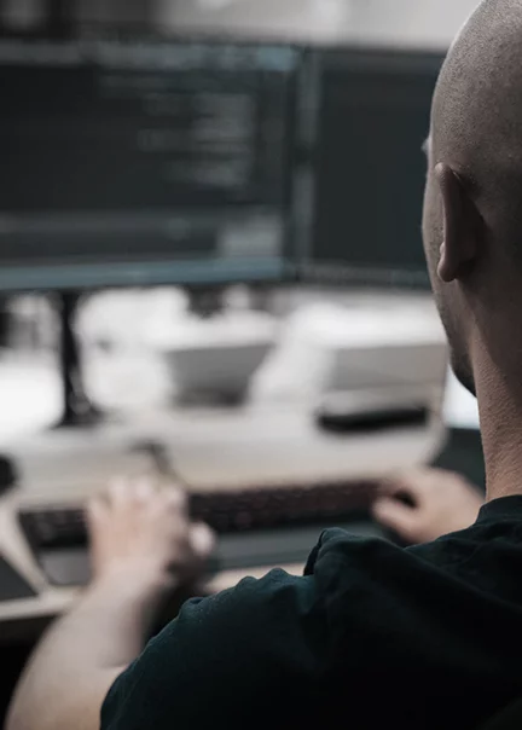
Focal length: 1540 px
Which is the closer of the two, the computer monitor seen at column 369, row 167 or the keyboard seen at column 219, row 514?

The keyboard.

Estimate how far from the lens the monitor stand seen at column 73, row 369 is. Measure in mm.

2136 mm.

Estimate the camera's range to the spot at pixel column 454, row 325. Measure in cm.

139.9 cm.

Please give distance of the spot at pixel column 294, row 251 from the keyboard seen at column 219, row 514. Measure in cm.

48.4 cm.

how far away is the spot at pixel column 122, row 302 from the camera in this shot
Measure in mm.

2386 mm.

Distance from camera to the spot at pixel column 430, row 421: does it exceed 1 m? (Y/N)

Y.

